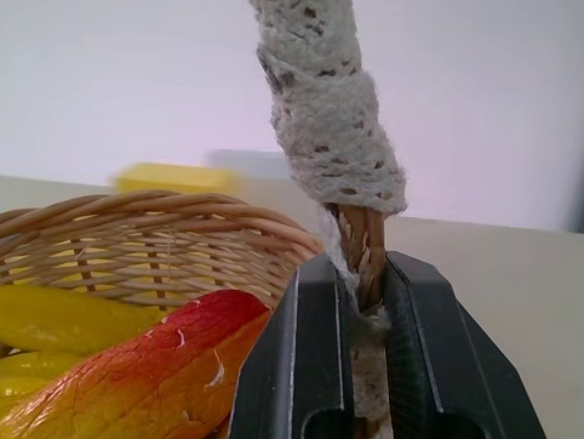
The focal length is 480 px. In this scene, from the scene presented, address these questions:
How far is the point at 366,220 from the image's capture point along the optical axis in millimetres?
81

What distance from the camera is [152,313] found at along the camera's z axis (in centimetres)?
22.4

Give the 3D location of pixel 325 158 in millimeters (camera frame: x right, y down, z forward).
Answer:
(5, -10, 78)

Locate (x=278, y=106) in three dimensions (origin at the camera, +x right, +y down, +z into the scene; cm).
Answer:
(-0.2, -1.8, 7.8)

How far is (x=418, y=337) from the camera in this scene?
6.6 centimetres

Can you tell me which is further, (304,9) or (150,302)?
(150,302)

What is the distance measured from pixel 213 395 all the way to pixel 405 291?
9.7cm

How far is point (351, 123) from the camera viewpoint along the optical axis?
0.08 metres

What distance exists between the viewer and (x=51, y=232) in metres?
0.23

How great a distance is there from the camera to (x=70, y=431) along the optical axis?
0.13 m

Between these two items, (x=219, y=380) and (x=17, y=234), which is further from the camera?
(x=17, y=234)

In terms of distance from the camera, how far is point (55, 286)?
9.20 inches

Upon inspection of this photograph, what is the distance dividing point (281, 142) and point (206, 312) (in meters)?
0.11

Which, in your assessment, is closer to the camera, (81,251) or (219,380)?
(219,380)

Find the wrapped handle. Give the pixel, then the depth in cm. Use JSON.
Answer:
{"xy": [324, 100], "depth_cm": 7.6}

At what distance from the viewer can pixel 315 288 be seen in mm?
76

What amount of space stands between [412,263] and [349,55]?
3.7 centimetres

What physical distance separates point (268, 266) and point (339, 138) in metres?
0.15
